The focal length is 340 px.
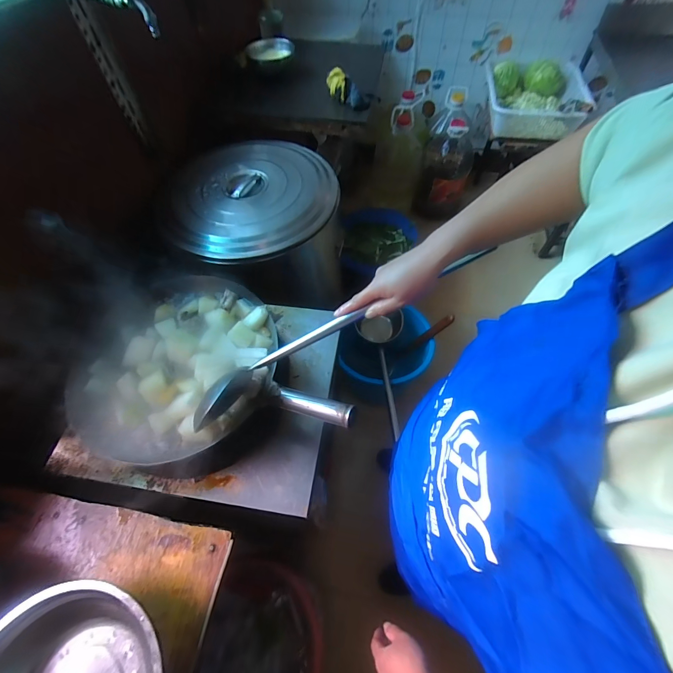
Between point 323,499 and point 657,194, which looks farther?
point 323,499

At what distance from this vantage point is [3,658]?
0.374 m

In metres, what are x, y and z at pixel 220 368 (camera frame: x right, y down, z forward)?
(-0.206, 0.056, 0.604)

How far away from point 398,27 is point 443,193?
81.9 centimetres

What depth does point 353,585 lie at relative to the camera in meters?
1.117

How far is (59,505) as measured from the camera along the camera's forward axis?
1.749ft

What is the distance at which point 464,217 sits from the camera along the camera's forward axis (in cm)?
41.1

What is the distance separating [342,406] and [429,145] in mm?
1756

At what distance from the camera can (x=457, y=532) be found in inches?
8.78

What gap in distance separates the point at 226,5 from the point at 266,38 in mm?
143

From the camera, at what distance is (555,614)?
0.170 metres

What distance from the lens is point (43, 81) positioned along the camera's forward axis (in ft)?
2.569

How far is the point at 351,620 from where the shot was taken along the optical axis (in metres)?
1.059

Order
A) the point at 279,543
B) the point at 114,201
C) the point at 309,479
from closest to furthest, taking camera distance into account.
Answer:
the point at 309,479
the point at 114,201
the point at 279,543

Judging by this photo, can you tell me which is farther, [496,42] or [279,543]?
[496,42]

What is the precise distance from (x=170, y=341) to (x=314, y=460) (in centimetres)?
36.1

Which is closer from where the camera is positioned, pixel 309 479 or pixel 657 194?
pixel 657 194

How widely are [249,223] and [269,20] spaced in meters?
0.871

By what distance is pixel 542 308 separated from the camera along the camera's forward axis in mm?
250

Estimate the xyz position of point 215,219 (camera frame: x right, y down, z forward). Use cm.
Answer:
(-31.7, -30.8, 89.8)

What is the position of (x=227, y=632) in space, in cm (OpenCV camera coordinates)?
(-26.9, 72.7, 83.9)

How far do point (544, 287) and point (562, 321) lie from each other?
6.3cm

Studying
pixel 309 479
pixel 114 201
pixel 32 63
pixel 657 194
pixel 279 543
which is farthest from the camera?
pixel 279 543
